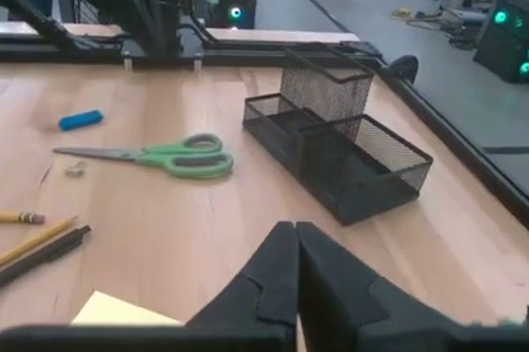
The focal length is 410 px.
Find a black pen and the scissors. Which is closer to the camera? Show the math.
Black pen: pixel (57, 249), depth ≈ 33.7 cm
Scissors: pixel (190, 158), depth ≈ 44.9 cm
Depths: 33.7 < 44.9
Closer to the camera: black pen
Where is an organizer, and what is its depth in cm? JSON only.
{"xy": [357, 166], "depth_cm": 47.9}
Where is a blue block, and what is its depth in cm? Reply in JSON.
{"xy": [74, 121], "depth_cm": 49.3}
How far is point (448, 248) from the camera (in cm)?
38.6
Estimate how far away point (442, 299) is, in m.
0.338
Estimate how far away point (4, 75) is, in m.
0.582
